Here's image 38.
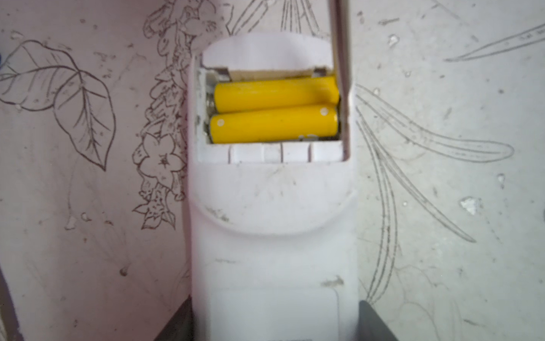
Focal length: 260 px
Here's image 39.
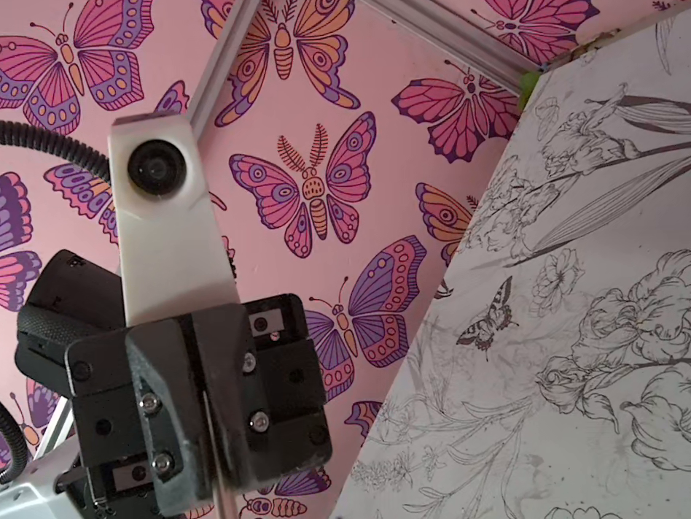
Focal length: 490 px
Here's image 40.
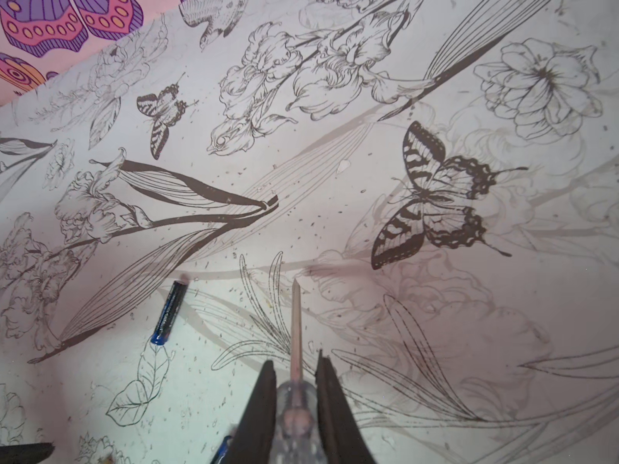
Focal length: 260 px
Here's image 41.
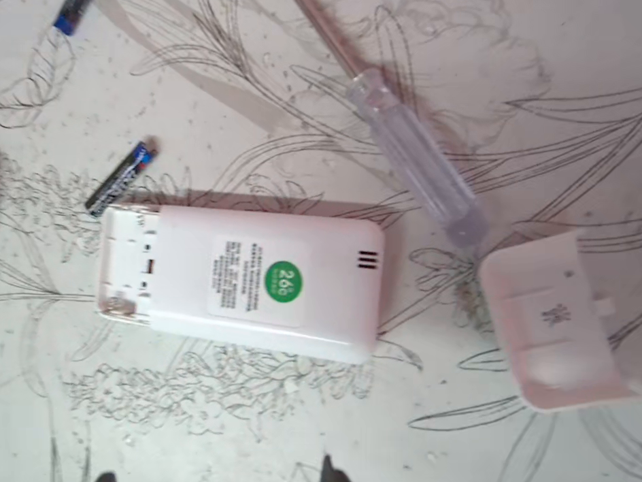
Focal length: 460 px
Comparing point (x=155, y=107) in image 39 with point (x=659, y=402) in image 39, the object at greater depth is point (x=155, y=107) in image 39.
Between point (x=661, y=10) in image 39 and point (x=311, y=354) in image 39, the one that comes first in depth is point (x=311, y=354) in image 39.
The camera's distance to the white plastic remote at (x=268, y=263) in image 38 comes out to 8.1 cm.
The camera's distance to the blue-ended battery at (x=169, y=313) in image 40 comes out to 18.3 cm.
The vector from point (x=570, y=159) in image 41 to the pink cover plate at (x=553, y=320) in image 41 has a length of 5.6 cm.
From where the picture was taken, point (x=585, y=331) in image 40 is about 12.2 cm away.
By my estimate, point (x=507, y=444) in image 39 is 45.6 cm from the camera.
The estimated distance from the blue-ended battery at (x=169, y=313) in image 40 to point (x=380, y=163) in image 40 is 17.5 cm.
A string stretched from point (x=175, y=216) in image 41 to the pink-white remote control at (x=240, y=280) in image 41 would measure 4.0 cm.
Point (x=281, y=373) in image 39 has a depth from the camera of 19.9 cm.
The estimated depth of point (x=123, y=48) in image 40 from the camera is 32.5 cm.
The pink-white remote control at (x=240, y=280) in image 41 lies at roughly 18.9 cm from the camera.
